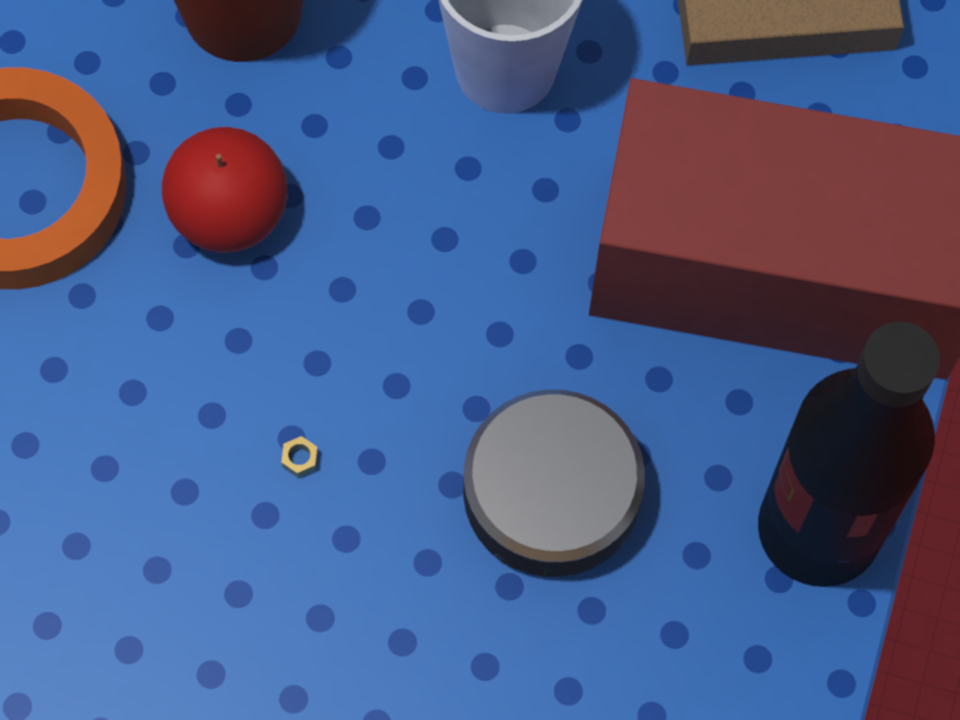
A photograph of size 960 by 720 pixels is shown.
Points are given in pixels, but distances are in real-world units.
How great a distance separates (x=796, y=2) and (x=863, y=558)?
0.969 ft

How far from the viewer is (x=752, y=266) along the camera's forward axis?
1185mm

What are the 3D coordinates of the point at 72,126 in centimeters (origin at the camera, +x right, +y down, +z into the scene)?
(-20.2, -11.6, 128.0)

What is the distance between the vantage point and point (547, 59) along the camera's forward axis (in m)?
1.25

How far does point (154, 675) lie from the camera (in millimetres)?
1207

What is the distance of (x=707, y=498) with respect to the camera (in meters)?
1.24

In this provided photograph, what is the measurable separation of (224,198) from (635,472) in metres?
0.23

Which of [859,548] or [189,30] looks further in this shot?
[189,30]

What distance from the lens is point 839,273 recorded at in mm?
1184

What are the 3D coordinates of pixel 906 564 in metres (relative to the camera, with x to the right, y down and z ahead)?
(0.342, 0.164, 2.071)

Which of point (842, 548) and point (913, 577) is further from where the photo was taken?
point (913, 577)

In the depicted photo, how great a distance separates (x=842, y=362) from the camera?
1267 mm

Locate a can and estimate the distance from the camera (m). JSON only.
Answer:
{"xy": [553, 483], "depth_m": 1.206}

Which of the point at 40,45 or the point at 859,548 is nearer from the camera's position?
the point at 859,548

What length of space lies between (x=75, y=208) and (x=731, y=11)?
0.34 metres

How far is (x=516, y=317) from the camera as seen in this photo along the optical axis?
1273 millimetres

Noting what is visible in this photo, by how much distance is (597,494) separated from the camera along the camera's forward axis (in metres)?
1.21

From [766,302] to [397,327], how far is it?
0.18 metres
